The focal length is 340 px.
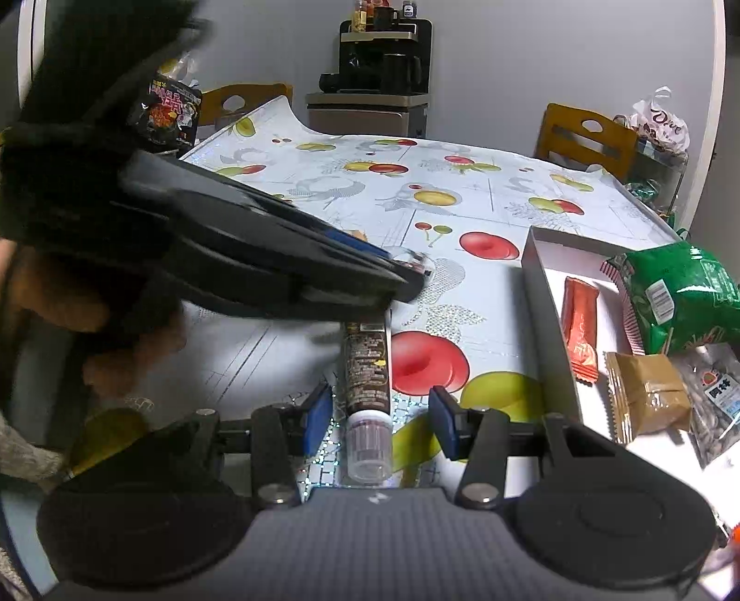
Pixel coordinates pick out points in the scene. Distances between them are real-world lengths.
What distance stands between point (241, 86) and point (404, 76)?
693 millimetres

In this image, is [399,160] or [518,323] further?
[399,160]

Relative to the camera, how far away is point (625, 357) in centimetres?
16.4

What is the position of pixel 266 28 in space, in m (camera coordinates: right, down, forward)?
(-0.510, -1.330, 1.239)

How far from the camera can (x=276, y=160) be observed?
57.1cm

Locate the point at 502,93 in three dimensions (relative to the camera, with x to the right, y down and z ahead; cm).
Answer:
(55.4, -88.2, 119.0)

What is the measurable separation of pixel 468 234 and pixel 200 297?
30.3cm

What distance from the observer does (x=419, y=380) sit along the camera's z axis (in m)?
0.189

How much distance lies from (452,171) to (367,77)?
104.2 centimetres

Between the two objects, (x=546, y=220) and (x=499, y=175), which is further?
(x=499, y=175)

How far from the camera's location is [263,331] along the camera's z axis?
21.9 centimetres

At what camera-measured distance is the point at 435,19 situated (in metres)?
1.088

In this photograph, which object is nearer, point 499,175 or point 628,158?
point 499,175

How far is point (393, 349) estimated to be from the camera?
0.210 m

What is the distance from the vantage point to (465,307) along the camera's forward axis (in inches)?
9.57

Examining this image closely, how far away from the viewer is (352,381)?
0.149m

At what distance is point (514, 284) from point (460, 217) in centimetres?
13.2

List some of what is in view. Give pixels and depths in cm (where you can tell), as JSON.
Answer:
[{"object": "green bag", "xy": [681, 297]}, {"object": "clear cap", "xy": [369, 449]}, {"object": "orange-red bar", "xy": [579, 324], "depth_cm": 20.4}, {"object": "tan packet", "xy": [649, 394], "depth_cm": 13.9}]
